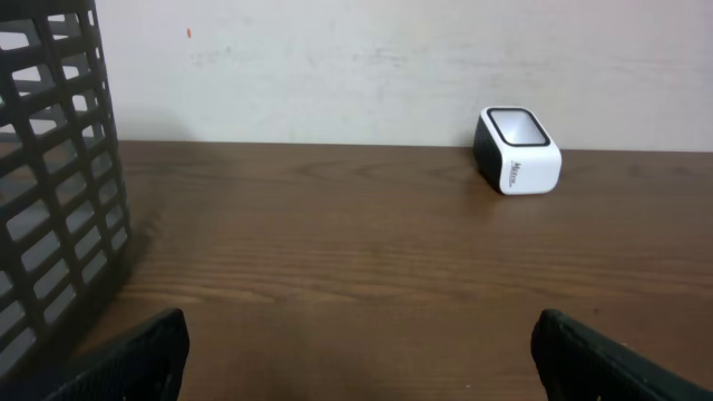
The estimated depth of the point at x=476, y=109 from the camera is 601 millimetres.
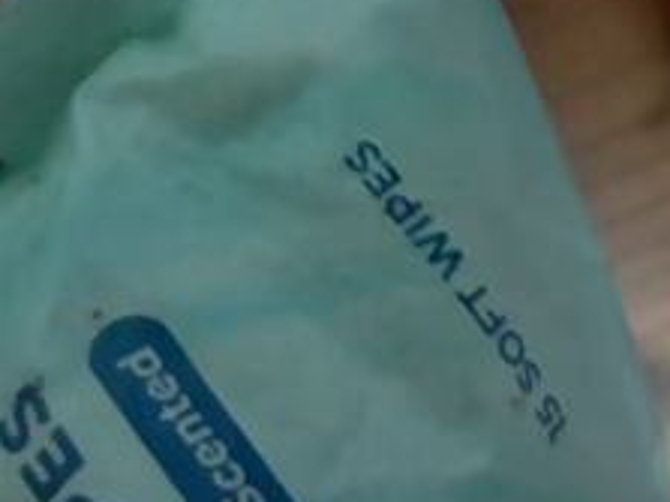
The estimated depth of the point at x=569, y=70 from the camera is 111 millimetres.
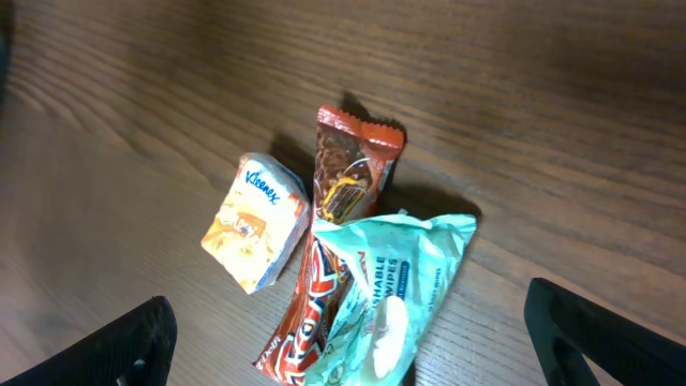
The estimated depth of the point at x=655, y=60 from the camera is 155 millimetres.
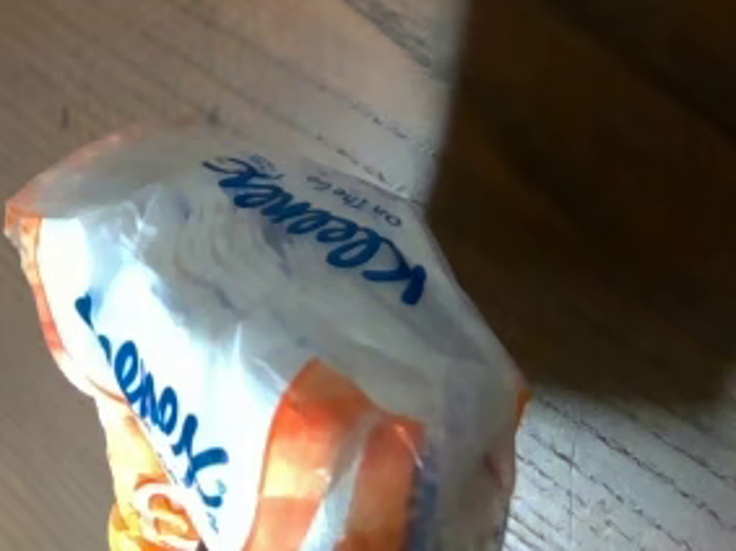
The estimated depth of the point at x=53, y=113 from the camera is 160 millimetres.
